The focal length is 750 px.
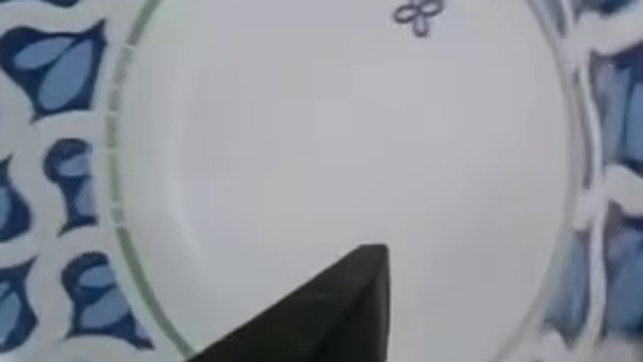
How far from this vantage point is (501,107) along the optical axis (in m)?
0.169

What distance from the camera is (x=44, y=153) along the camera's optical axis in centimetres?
20.8

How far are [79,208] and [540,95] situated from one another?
4.90 inches

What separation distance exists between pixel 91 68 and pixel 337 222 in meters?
0.077

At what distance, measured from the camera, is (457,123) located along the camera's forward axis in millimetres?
176

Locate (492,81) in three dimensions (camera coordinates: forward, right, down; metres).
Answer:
(0.170, 0.040, -0.023)

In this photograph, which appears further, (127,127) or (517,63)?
(127,127)

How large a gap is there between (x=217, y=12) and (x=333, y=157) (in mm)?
50

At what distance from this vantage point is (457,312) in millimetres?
176

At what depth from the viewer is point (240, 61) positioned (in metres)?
0.205

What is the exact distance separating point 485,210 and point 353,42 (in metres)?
0.054

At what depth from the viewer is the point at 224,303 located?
0.210 m

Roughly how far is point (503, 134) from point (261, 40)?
71 millimetres

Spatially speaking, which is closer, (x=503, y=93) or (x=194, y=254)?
(x=503, y=93)

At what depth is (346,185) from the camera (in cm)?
19.3

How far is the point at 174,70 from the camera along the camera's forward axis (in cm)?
21.1

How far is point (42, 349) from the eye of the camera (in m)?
0.196

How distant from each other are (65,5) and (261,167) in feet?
0.207

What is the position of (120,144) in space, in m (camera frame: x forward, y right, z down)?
(0.215, -0.053, -0.010)

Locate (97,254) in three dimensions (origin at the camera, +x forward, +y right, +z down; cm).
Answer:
(21.0, -5.7, 1.9)
